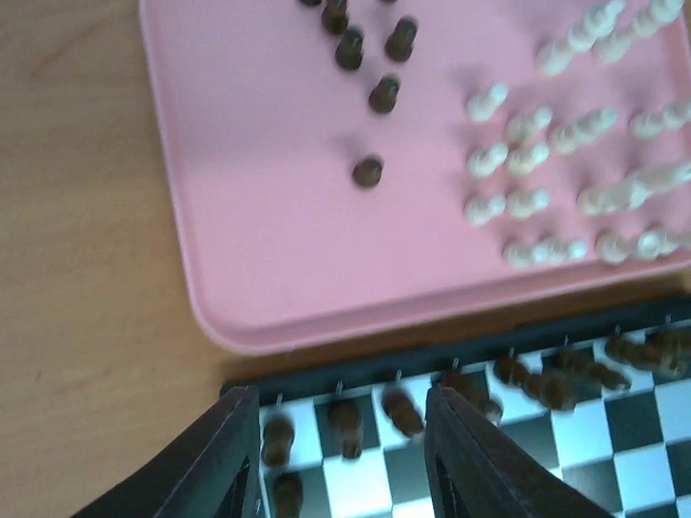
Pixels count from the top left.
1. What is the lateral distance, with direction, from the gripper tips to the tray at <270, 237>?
left: 41 mm
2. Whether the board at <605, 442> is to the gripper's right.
yes
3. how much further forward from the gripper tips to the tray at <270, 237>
144 mm
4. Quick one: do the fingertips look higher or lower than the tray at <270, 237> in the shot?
lower
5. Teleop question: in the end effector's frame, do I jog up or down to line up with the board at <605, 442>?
down
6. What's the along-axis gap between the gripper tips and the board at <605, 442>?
95 mm
